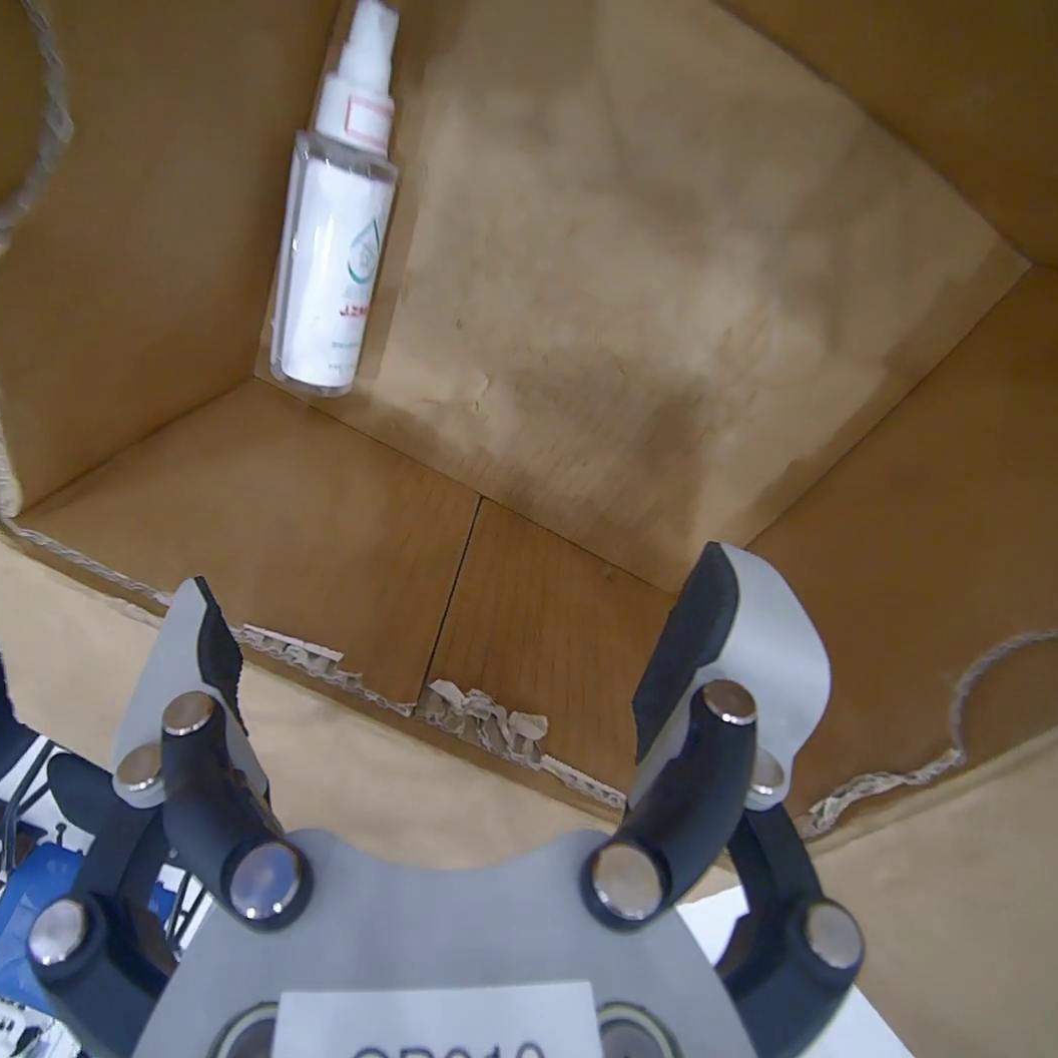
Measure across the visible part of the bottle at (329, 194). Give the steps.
True span ≈ 4.1 cm
Edges: (288, 188), (392, 204)
Span in pixels = √((392 − 288)² + (204 − 188)²) = 105 px
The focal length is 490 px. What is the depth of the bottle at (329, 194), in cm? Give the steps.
Distance from the camera = focal length × true span / span in pixels = 490 × 4.1 / 105 = 19.1 cm
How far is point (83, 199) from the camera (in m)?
0.117
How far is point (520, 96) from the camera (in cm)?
17.7
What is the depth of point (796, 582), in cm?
22.3
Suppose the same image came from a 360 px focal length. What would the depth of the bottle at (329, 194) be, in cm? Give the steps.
Distance from the camera = focal length × true span / span in pixels = 360 × 4.1 / 105 = 14.1 cm
